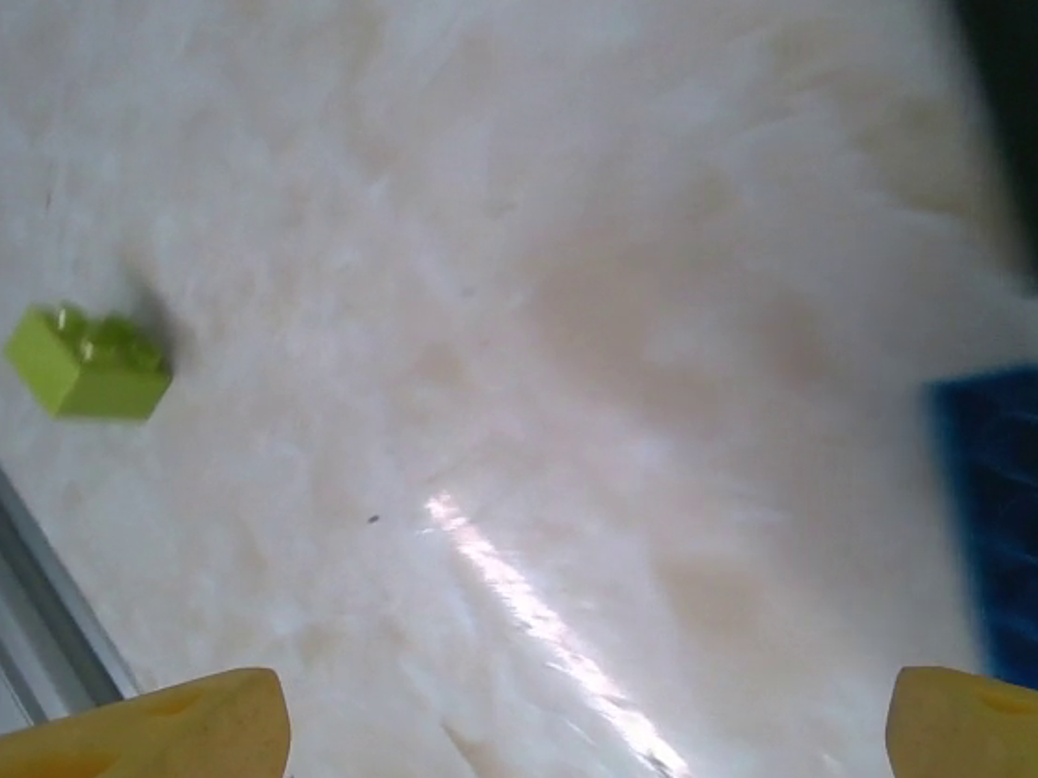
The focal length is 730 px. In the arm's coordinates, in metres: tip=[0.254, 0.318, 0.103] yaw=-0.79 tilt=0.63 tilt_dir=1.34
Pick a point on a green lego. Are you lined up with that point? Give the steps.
Green lego: pixel (88, 362)
Going straight down, the gripper lands at: (723, 598)
Gap right in the picture ≈ -0.184 m
Gap up in the picture ≈ 0.066 m
Picture right, in the arm's axes = (cos(yaw), sin(yaw)) = (cos(-0.79), sin(-0.79)) = (0.704, -0.710)
Picture up, in the arm's axes = (-sin(yaw), cos(yaw)) = (0.710, 0.704)
Move = gap right × picture right + gap up × picture up = -0.184 × (0.704, -0.710) + 0.066 × (0.710, 0.704) = (-0.083, 0.177) m
Goal = tip + move = (0.254, 0.318) + (-0.083, 0.177) = (0.171, 0.495) m
Length of the move = √((-0.083)² + 0.177²) = 0.195 m
Lined up (within 0.02 m)? 0.195 ≥ 0.02, so no
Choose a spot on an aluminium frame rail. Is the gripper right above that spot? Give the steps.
Aluminium frame rail: pixel (43, 617)
Going straight down, the gripper lands at: (723, 598)
Gap right in the picture ≈ -0.247 m
Gap up in the picture ≈ -0.019 m
Picture right, in the arm's axes = (cos(yaw), sin(yaw)) = (cos(-0.79), sin(-0.79)) = (0.704, -0.710)
Picture up, in the arm's axes = (-sin(yaw), cos(yaw)) = (0.710, 0.704)
Move = gap right × picture right + gap up × picture up = -0.247 × (0.704, -0.710) + (-0.019) × (0.710, 0.704) = (-0.187, 0.162) m
Goal = tip + move = (0.254, 0.318) + (-0.187, 0.162) = (0.067, 0.480) m
Length of the move = √((-0.187)² + 0.162²) = 0.247 m
Lined up (within 0.02 m)? 0.247 ≥ 0.02, so no
